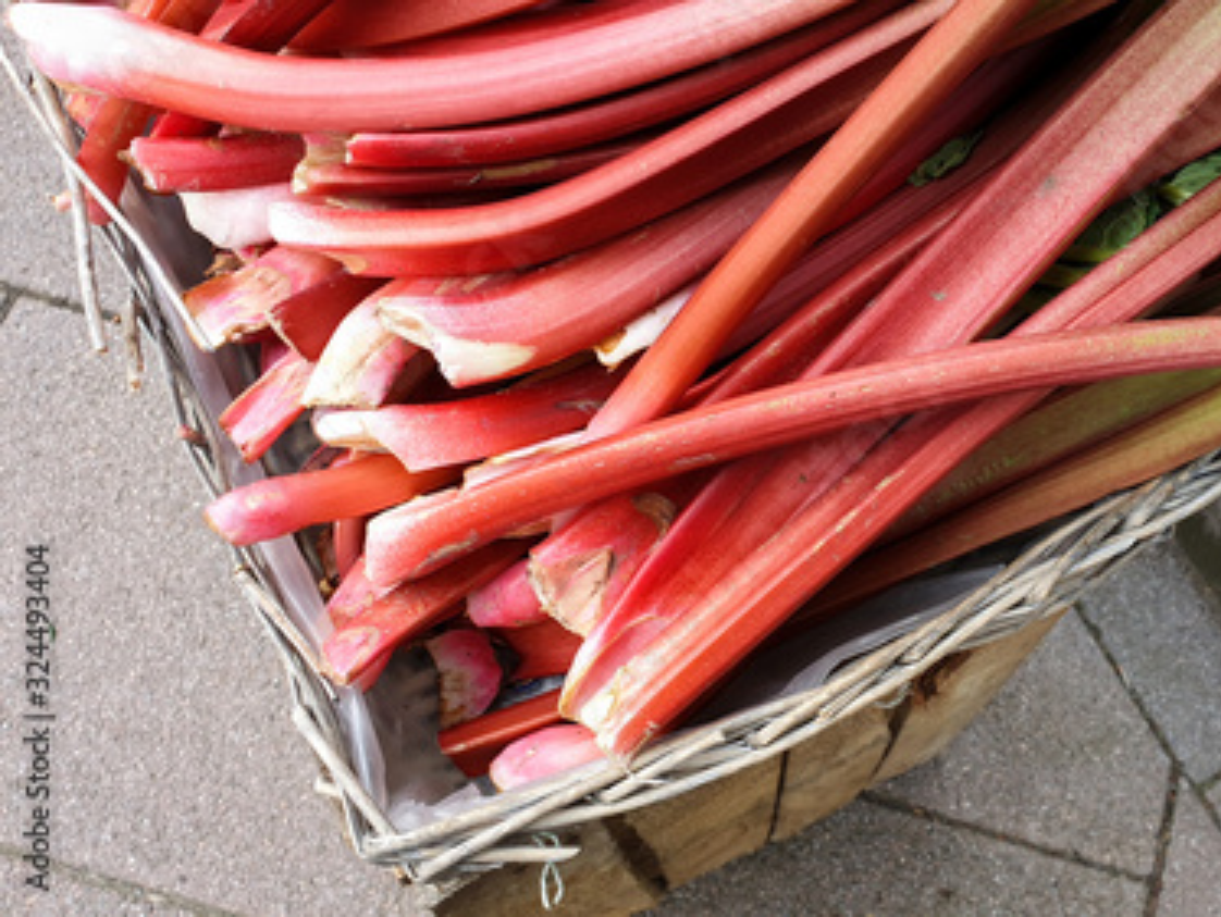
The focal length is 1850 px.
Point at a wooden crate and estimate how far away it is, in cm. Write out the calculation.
Location: (755, 794)
Endpoints: (442, 912), (1062, 611)
Span in the image = √((1062 - 442)² + (912 - 611)²) = 689 px
Real span ≈ 29.9 cm
Distance from the camera = focal length · real span / span in the image = 1850 · 29.9 / 689 = 80.3 cm
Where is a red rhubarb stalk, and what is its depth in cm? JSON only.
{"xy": [915, 389], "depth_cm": 64.8}
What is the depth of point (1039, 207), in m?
0.674
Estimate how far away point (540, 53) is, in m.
0.670
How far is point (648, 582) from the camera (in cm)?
68.0
